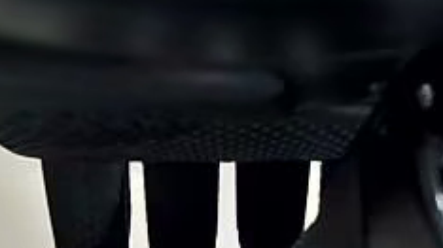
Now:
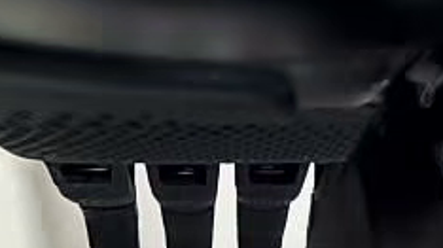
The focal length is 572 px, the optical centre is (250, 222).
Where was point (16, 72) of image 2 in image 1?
on the gripper
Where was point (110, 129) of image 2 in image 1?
on the gripper
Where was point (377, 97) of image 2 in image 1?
on the gripper
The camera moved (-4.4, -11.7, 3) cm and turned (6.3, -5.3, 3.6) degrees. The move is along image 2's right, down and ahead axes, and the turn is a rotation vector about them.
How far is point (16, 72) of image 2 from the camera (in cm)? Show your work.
Match in image 1: it moves with the camera, so can't triangulate
Depth ≈ 6.2 cm
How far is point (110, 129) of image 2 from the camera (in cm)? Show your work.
Match in image 1: it moves with the camera, so can't triangulate
Depth ≈ 7.8 cm
